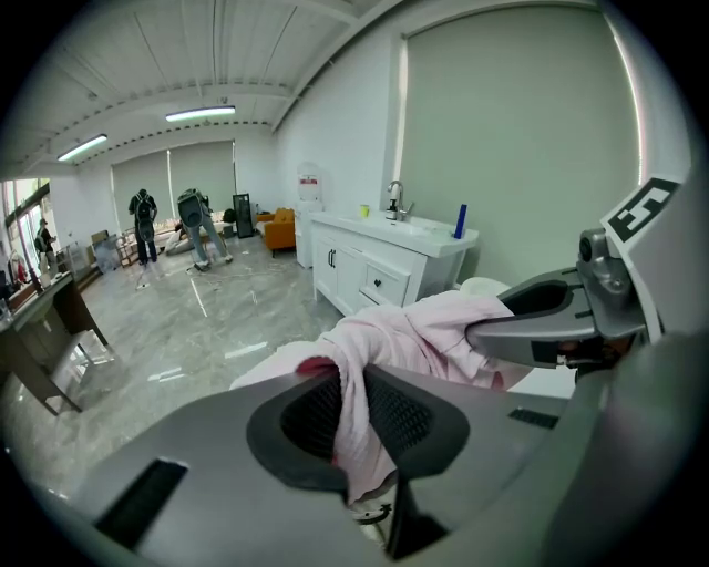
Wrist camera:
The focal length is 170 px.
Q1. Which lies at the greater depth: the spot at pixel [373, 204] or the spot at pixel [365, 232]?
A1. the spot at pixel [373, 204]

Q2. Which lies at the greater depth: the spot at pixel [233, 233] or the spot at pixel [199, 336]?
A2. the spot at pixel [233, 233]

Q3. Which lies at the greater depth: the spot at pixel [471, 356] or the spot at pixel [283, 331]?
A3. the spot at pixel [283, 331]

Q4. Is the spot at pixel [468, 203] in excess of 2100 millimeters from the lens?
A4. no

